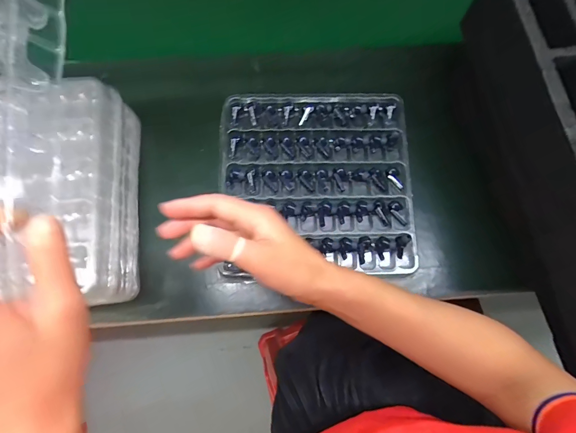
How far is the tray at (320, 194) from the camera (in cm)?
44.2
